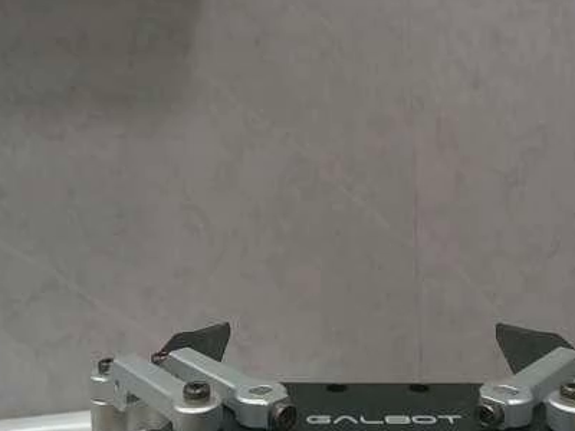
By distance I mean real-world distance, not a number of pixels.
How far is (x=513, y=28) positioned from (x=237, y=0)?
24.0cm

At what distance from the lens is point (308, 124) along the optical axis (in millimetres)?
471

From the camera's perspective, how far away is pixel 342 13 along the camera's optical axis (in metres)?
0.46

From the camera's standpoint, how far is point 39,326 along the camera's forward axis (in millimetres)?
473

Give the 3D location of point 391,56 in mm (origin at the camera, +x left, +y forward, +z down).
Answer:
(-89, 470, -136)

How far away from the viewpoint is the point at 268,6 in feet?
1.50

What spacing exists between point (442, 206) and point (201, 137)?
215 millimetres

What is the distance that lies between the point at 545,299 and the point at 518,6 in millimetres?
269

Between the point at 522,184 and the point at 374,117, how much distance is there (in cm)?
15.1

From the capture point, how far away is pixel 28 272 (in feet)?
1.53

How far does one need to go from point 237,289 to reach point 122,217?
0.11 metres

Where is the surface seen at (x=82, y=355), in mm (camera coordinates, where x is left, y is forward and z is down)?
(167, 478, 115)

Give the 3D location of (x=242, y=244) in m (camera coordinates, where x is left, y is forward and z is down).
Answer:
(0.037, 0.479, 0.025)

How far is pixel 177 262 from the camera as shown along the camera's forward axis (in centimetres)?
47.6

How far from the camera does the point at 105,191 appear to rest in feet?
1.52

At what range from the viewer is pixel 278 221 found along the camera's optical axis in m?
0.48

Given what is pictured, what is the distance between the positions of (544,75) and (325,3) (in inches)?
8.09

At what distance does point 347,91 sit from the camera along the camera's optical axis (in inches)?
18.53
